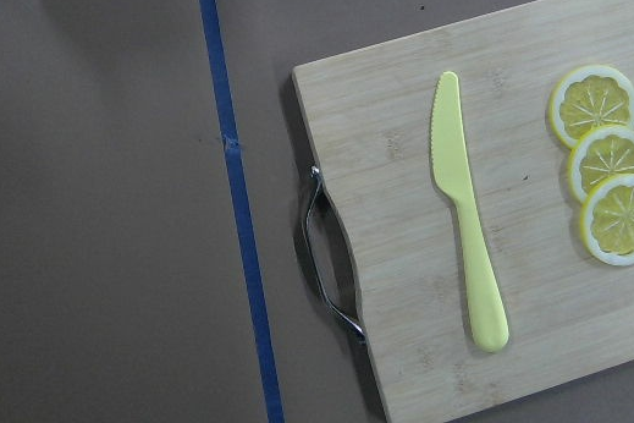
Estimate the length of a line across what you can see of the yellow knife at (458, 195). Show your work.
True span ≈ 16.9 cm
Endpoints: (437, 85), (490, 351)
Span in the image = √((490 - 437)² + (351 - 85)²) = 271 px
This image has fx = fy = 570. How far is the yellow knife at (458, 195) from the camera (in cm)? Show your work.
Depth = focal length · true span / span in the image = 570 · 16.9 / 271 = 35.5 cm
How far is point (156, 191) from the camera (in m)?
0.354
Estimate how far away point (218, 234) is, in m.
0.356
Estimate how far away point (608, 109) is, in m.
0.365
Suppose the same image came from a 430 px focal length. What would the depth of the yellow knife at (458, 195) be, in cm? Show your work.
Depth = focal length · true span / span in the image = 430 · 16.9 / 271 = 26.8 cm
